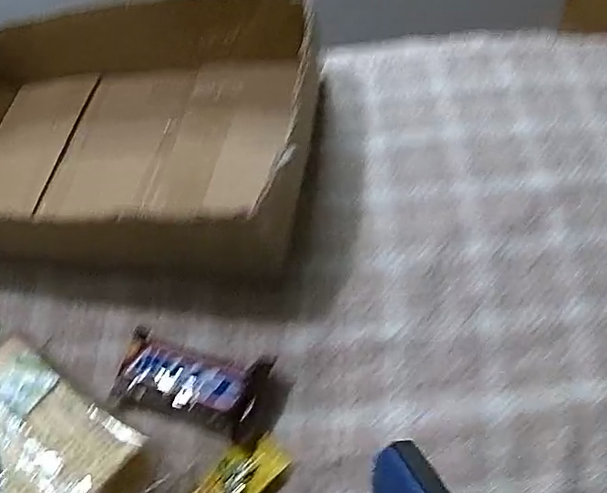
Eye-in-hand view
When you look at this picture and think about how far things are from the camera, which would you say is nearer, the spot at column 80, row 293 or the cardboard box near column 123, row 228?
cardboard box near column 123, row 228
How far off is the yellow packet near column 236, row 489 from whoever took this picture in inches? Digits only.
8.5
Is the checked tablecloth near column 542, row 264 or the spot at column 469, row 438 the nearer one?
spot at column 469, row 438
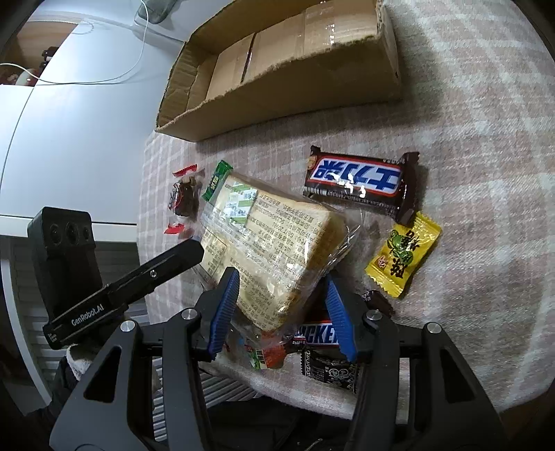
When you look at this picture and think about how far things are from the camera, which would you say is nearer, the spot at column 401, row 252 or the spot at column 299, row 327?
spot at column 401, row 252
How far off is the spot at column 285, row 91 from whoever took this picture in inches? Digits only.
4.8
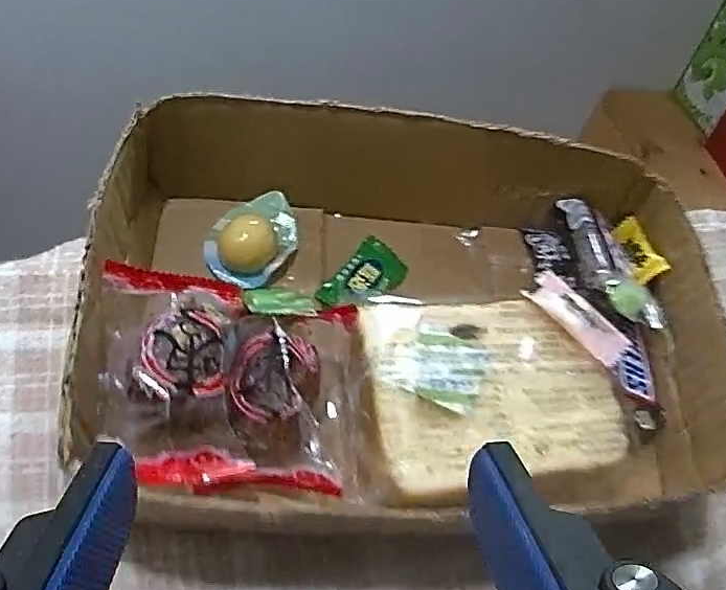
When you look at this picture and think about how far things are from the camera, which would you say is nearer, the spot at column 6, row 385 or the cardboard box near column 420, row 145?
spot at column 6, row 385
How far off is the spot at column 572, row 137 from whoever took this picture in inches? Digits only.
37.2
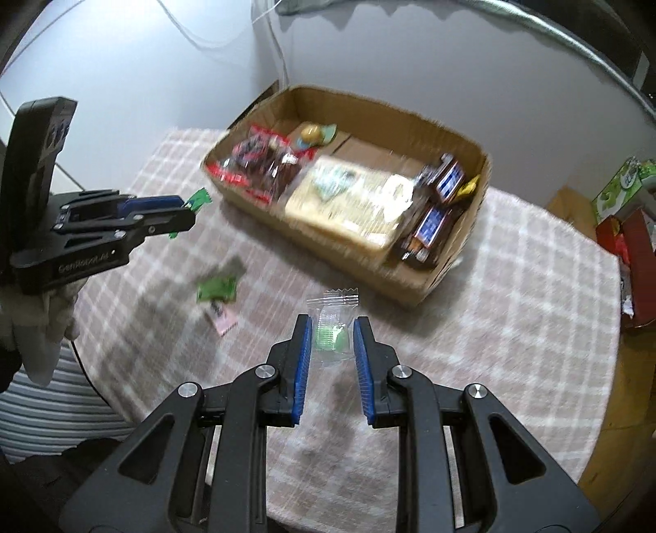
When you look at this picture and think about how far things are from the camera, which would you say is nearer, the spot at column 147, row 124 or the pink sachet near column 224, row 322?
pink sachet near column 224, row 322
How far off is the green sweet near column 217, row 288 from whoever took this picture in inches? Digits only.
9.2
